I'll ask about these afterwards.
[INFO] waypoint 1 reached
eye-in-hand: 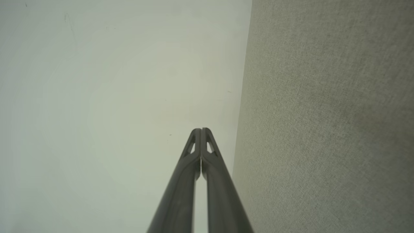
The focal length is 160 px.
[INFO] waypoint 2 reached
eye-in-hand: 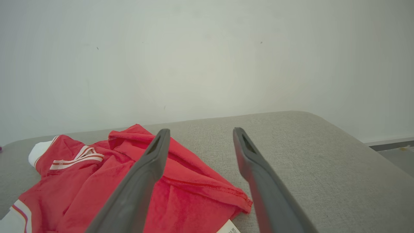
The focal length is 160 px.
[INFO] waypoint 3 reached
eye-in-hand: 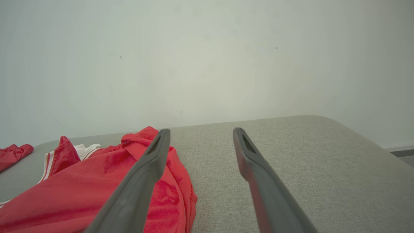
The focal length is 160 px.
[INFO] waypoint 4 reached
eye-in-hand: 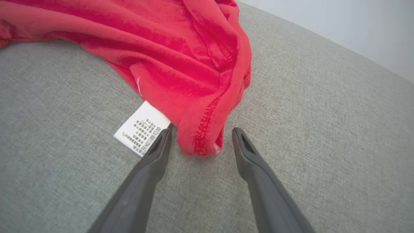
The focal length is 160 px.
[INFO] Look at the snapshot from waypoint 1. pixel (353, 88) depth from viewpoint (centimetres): 13
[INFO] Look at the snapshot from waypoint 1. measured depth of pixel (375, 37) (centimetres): 11
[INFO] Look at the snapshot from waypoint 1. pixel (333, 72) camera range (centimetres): 15
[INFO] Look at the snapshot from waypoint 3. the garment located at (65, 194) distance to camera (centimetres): 26
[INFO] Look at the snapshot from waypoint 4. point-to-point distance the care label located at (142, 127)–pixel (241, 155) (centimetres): 7
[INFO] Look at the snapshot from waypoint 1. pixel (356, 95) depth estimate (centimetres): 13
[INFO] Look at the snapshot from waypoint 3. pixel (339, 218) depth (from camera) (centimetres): 20
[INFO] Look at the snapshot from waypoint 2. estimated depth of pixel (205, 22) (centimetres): 51
